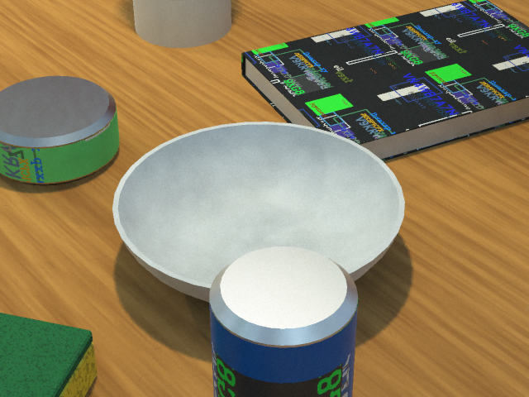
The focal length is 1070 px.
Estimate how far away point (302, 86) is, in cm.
72.5
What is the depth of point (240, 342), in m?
0.365
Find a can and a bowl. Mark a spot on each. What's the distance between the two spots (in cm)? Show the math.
Can: at (56, 130), depth: about 65.1 cm
Bowl: at (254, 201), depth: about 64.1 cm
Difference across the image: about 12.9 cm
Depth difference = 65.1 - 64.1 = 1.0 cm
Straight-line distance = sqrt(difference across the image^2 + depth difference^2) = sqrt(12.9^2 + 1.0^2) = 12.9 cm
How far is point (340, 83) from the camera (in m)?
0.728
